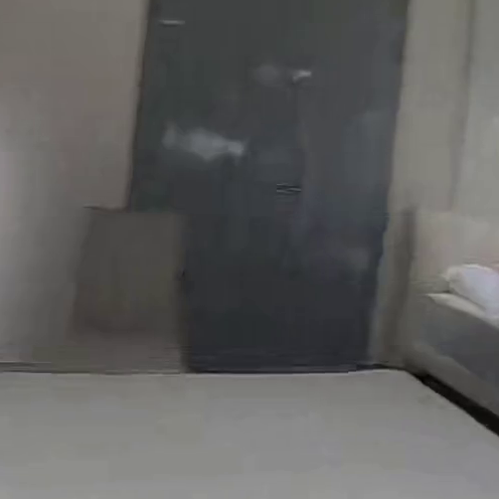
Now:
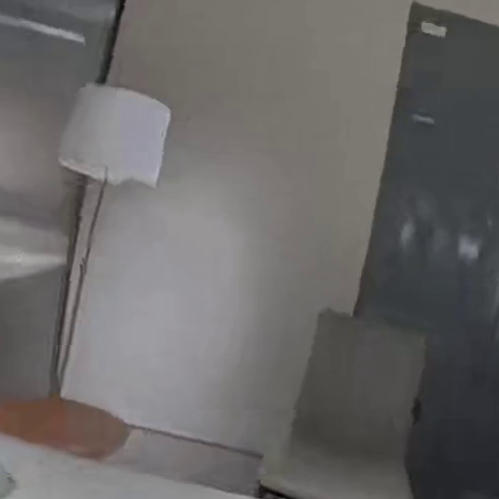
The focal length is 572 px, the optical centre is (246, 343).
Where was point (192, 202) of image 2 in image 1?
out of view
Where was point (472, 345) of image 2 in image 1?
[244, 228]
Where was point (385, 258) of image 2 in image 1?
[149, 157]
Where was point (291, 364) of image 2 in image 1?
[74, 272]
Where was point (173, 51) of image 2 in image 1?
out of view
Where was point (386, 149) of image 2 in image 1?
[139, 55]
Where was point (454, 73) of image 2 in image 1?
out of view
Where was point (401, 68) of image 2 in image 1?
out of view
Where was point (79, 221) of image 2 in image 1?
out of view
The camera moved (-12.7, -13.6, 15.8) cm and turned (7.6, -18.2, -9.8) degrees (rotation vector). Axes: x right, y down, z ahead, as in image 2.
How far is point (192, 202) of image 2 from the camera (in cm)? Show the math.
Match in image 1: out of view, so can't triangulate
Depth ≈ 260.3 cm
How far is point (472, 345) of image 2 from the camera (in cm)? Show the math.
Match in image 1: (244, 228)
Lens distortion: too large to triangulate
Depth ≈ 265.5 cm
